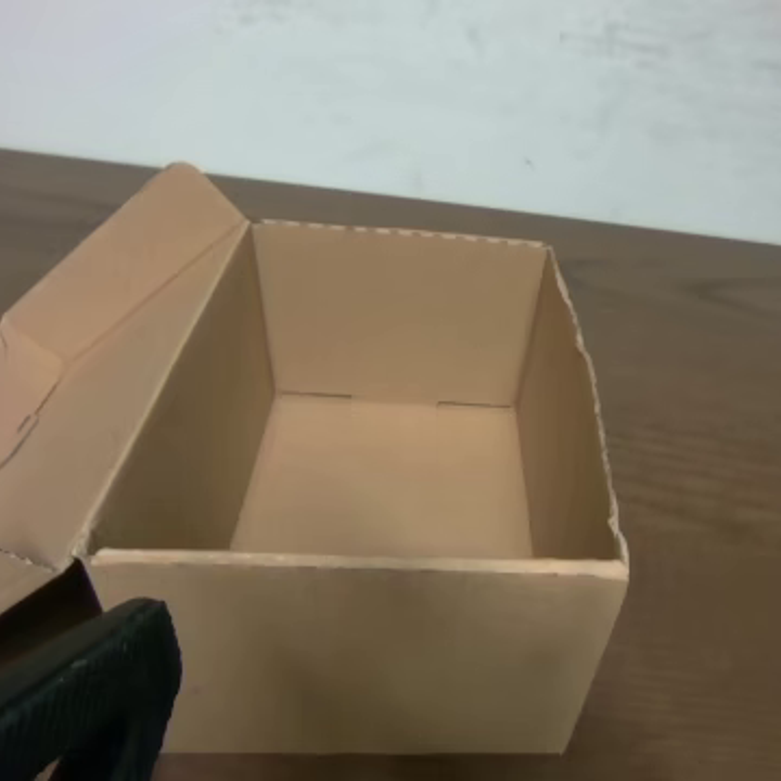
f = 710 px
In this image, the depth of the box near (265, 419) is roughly 0.350 metres.
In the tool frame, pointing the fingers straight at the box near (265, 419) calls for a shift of 0.114 metres to the left and 0.094 metres down.
